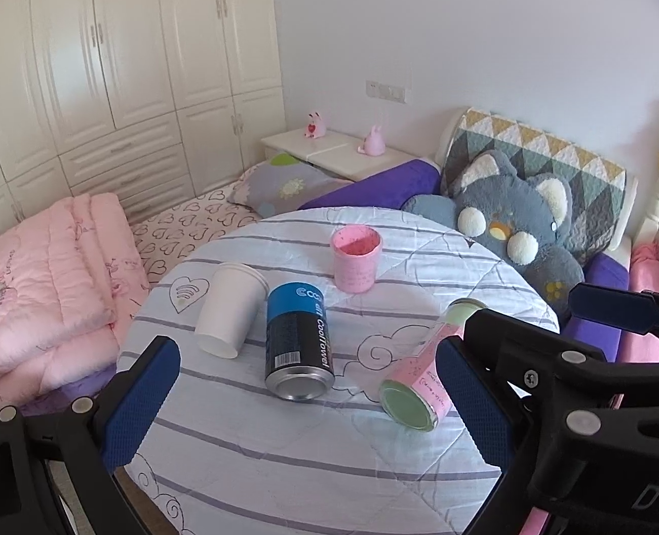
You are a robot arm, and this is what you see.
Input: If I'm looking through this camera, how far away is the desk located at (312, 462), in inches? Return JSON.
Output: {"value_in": 9.4}
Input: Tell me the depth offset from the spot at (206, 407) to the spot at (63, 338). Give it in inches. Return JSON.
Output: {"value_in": 11.3}
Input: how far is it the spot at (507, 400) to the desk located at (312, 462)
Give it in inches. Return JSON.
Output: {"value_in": 9.0}
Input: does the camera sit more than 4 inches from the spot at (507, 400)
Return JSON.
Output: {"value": false}
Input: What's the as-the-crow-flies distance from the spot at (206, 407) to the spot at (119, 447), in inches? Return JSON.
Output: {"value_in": 9.7}
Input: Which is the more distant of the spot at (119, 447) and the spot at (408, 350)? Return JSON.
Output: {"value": "spot at (408, 350)"}
